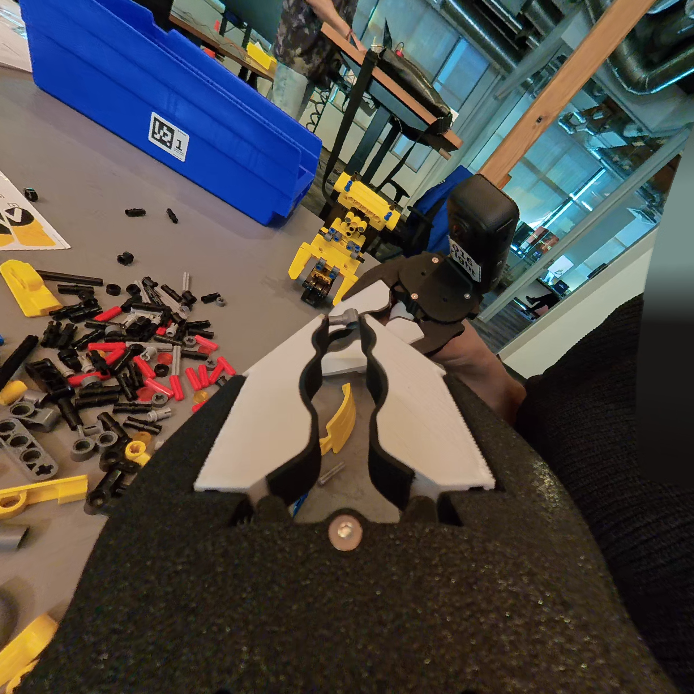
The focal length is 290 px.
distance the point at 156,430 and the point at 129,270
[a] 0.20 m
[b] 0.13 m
b
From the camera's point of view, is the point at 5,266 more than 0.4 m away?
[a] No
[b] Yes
a
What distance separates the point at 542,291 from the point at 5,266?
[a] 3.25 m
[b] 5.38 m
b
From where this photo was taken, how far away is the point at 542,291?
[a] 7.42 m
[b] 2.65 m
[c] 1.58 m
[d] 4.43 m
d
